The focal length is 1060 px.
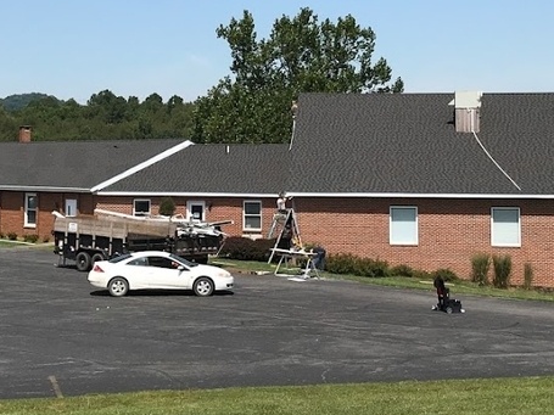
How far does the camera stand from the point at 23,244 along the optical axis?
53.0 meters

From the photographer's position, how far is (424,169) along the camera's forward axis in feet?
142

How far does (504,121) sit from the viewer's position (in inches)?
1813

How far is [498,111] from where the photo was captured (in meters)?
46.8

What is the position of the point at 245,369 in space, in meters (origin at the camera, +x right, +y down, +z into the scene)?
(-0.63, 3.21, 21.62)

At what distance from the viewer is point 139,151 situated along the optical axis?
181 ft

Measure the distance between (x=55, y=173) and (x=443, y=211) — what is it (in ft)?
72.2

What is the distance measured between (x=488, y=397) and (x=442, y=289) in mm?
12456

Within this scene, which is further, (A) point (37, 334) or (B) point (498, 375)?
(A) point (37, 334)

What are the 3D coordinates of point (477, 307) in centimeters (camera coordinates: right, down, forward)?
(604, 296, 3237)

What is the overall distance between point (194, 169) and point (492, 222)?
15.5 m

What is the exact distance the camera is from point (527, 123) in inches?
1799

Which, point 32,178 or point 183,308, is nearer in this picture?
point 183,308

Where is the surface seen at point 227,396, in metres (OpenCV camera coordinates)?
(-0.86, 3.23, 18.70)

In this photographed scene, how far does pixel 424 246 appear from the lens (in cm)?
4229

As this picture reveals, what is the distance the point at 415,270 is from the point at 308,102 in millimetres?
10881

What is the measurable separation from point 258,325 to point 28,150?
36.1 m

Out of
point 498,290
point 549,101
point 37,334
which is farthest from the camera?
point 549,101

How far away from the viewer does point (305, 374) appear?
69.4ft

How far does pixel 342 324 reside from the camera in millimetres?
27972

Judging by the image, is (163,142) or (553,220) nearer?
(553,220)

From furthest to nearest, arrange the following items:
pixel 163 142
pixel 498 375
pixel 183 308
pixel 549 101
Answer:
pixel 163 142 > pixel 549 101 > pixel 183 308 > pixel 498 375

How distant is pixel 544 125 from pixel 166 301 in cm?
2070
